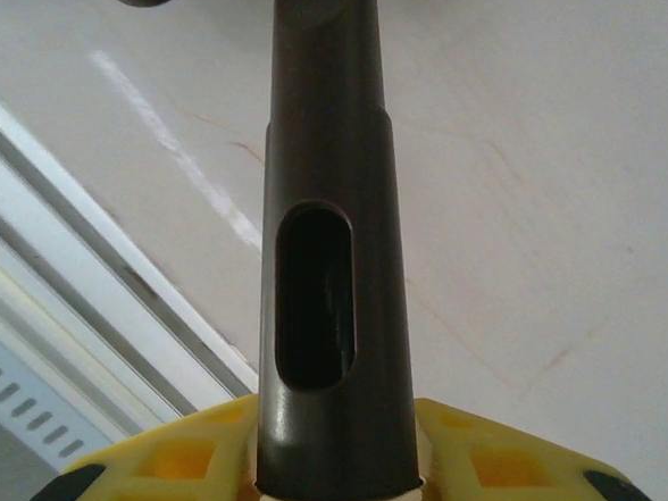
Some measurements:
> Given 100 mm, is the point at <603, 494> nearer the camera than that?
yes
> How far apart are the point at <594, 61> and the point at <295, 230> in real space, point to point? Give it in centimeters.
15.7 cm
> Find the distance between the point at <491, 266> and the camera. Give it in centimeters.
19.0 cm
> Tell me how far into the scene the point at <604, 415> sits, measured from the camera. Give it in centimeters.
21.2 cm
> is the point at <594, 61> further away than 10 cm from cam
yes
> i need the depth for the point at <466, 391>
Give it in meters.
0.211 m
